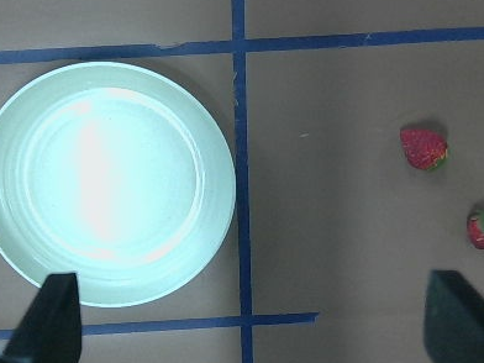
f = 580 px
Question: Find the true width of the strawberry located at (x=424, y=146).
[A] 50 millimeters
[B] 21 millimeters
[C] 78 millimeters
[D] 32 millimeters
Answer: [D] 32 millimeters

